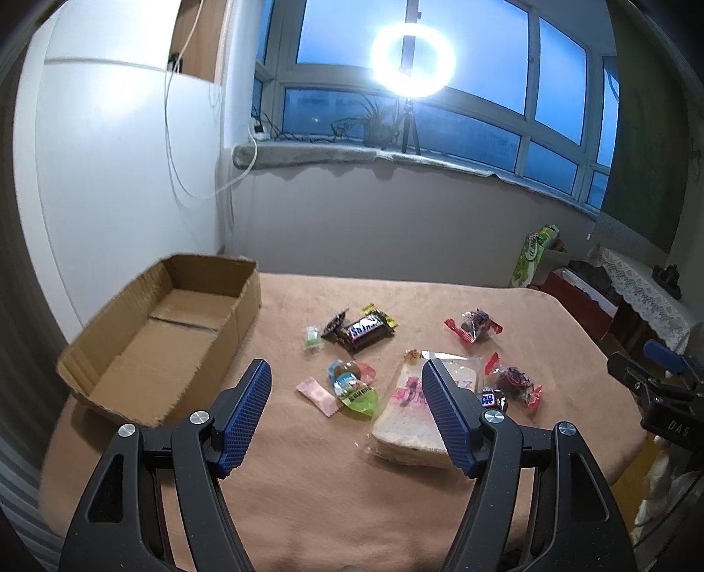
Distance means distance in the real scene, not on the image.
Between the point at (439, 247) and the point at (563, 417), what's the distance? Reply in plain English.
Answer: Straight line: 73.1cm.
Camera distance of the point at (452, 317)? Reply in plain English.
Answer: Approximately 39.3cm.
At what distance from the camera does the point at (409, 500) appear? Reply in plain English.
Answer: It's about 17.1cm away.
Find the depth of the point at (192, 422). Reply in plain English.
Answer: It's 6.8cm away.
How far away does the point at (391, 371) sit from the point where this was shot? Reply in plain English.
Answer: Depth: 29.8cm.
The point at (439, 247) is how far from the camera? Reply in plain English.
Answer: The camera is 88.9cm from the point at (439, 247).
